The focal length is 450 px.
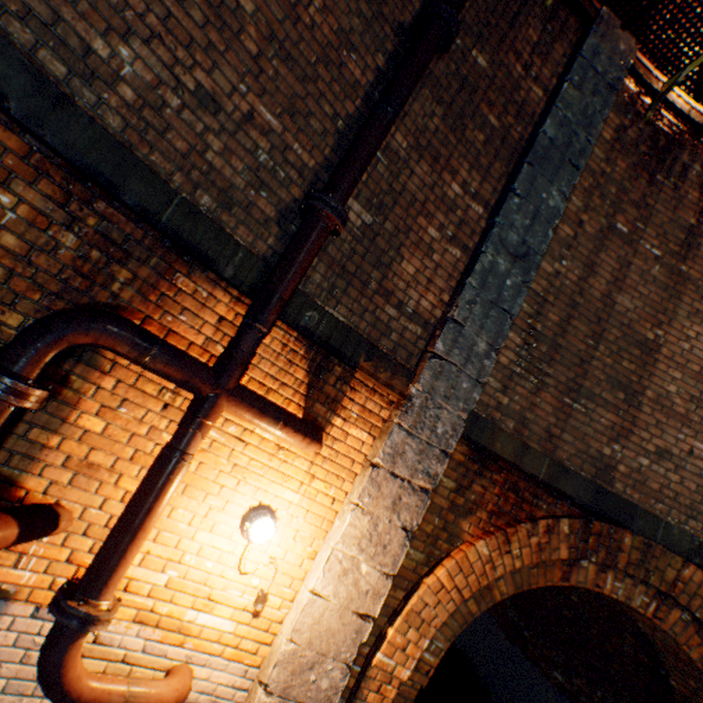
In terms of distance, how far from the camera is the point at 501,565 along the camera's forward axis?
13.8 feet

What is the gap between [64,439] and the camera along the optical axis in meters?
2.84

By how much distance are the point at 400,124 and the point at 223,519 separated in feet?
12.2

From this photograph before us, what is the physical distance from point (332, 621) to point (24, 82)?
4.13 m

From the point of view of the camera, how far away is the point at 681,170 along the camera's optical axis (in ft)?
18.1

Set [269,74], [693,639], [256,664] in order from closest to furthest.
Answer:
[269,74]
[256,664]
[693,639]

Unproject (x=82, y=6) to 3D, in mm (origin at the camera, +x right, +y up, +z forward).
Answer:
(-1483, 1909, 2529)

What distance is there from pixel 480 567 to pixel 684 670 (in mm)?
2657

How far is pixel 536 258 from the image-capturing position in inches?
181

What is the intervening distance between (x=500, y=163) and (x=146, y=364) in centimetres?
402

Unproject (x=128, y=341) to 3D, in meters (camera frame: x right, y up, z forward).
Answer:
(-1.30, 0.06, 2.64)

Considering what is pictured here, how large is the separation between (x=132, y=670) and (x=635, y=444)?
16.7 ft

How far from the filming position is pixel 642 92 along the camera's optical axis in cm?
554

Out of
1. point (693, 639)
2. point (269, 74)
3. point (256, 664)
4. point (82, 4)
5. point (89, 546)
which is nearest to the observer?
point (82, 4)

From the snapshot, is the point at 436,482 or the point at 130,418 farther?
the point at 436,482

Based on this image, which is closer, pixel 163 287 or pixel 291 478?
pixel 163 287

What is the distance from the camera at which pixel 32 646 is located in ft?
9.43

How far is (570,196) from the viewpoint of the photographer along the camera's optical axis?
505 centimetres

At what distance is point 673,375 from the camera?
4967mm

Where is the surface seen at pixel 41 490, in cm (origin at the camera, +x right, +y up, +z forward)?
(-192, -87, 280)

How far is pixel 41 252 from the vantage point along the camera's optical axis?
2619 mm

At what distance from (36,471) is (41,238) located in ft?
4.60
